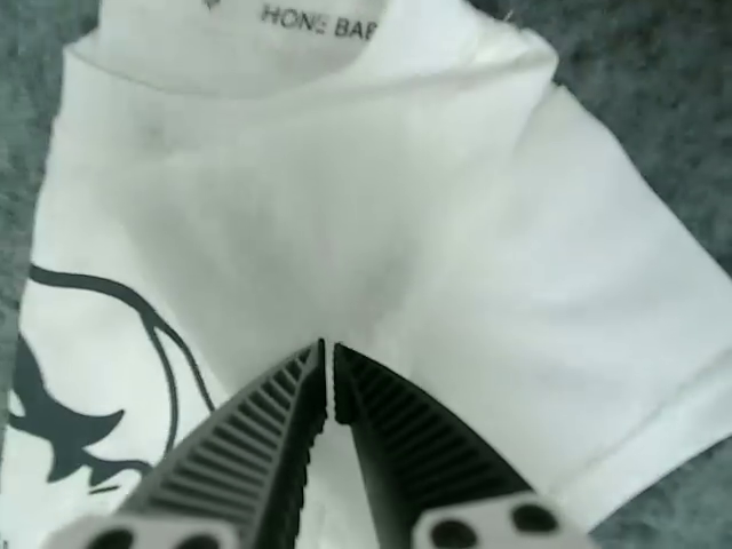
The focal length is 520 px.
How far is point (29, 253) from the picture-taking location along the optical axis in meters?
0.157

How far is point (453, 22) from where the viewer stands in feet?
0.418

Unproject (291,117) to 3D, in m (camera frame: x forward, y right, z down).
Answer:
(0.139, -0.019, -0.043)

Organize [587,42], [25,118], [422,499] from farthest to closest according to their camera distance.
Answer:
[25,118] → [587,42] → [422,499]

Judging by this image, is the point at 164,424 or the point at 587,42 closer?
the point at 587,42

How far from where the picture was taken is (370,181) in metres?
0.139

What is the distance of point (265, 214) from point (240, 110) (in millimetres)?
29

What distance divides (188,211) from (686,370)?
0.147m

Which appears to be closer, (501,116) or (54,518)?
(501,116)

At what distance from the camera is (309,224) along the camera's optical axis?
14.5 cm

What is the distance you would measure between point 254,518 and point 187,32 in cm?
11.9

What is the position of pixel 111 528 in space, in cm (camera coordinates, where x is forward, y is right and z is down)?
(7.8, -3.8, 3.8)

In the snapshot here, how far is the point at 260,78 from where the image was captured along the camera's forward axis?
0.450 ft

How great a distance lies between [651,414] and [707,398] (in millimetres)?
16

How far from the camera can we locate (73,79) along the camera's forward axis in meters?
0.143

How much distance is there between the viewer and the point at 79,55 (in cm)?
14.1

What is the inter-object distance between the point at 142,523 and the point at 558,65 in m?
0.131

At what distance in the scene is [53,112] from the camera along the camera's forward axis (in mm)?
146

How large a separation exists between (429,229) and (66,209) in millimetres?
106

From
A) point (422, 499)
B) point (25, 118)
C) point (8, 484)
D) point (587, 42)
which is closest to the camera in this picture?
point (422, 499)

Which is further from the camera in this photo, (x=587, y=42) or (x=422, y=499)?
(x=587, y=42)

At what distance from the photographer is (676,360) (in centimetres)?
14.4

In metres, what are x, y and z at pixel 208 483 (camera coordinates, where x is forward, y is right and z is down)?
(0.091, -0.027, 0.037)
